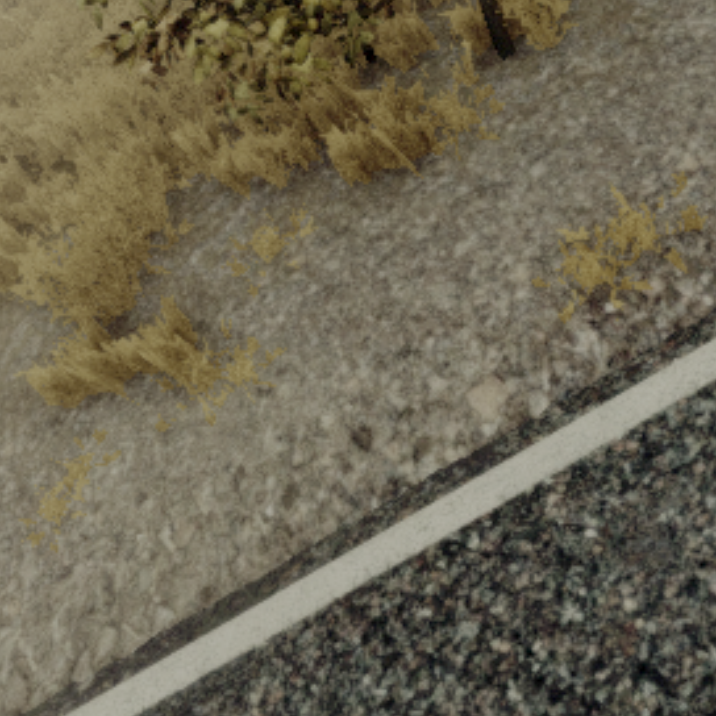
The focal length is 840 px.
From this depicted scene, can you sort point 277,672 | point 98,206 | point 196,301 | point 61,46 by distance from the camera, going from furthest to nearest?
point 61,46, point 98,206, point 196,301, point 277,672

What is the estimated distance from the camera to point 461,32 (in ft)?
16.2

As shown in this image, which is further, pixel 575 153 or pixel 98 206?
pixel 98 206

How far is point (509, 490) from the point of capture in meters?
3.43

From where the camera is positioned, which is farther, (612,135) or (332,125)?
(332,125)

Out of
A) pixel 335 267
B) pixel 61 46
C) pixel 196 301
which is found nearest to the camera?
pixel 335 267

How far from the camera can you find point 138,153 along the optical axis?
592 cm

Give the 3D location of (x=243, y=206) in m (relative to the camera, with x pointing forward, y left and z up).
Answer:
(5.41, 0.71, 1.00)

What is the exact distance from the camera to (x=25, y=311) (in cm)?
594

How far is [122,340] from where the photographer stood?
15.9ft

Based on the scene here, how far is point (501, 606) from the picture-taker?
3.21 m

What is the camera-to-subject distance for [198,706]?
3665 millimetres

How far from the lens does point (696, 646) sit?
2795 millimetres

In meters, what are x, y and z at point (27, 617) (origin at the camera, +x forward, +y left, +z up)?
(4.57, 1.56, -1.19)

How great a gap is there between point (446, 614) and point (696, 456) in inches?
43.3

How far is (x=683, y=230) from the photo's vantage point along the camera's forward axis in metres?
3.76

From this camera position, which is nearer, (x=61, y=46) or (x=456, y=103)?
(x=456, y=103)

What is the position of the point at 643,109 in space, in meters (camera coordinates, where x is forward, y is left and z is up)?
(4.22, -1.54, 1.34)

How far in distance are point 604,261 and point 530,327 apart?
1.57 ft

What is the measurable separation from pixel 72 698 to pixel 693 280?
3243 millimetres

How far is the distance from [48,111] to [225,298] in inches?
119

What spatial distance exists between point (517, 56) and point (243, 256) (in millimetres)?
2073

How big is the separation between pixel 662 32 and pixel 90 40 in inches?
188
